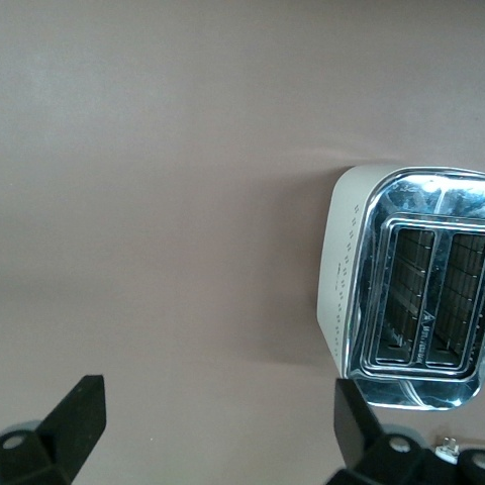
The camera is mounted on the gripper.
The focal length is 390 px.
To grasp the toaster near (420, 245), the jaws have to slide right.
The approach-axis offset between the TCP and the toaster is 22.7 centimetres.
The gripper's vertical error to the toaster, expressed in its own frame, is 3.3 centimetres up.
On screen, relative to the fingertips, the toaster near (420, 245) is higher.
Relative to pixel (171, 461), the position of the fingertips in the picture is higher.
